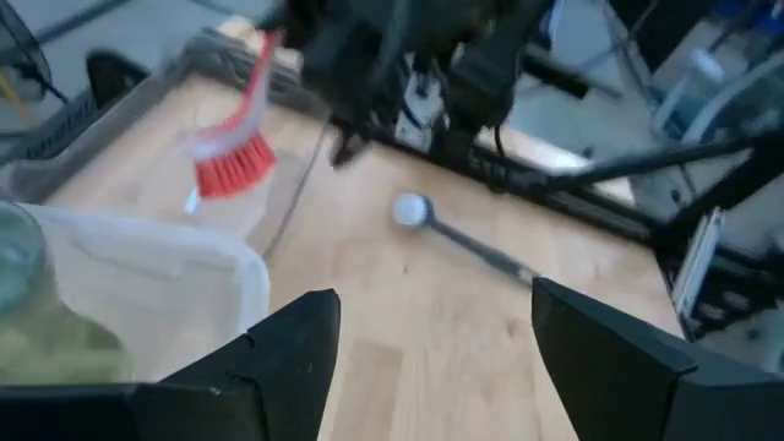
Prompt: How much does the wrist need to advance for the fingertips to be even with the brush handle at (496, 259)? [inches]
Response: It's 13.1in.

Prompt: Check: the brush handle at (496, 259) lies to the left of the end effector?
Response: no

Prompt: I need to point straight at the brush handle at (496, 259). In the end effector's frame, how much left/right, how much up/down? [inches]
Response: It's 4.3in right and 5.7in down.

